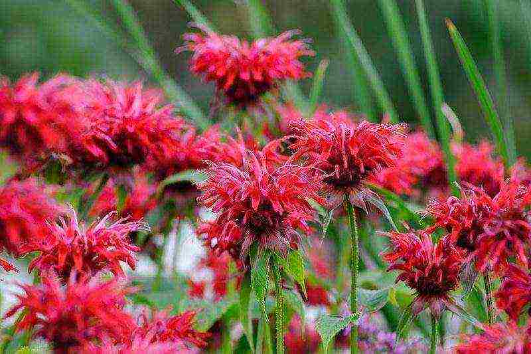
A string stretched from the tall grass blade at <480, 91> to the clump of flowers at <245, 62> would measure 12.7 centimeters.
The camera sees the clump of flowers at <245, 62> at a depth of 69.5 centimeters.
The tall grass blade at <480, 91> is at a depth of 65.6 centimeters.
The spot at pixel <12, 206> appears at a camera distance of 54.4 centimeters.
The scene depth at the spot at pixel <355, 134> is 58.5 centimeters.
Of the spot at pixel <511, 273> and the spot at pixel <263, 128>, the one nearer the lens is the spot at pixel <511, 273>.
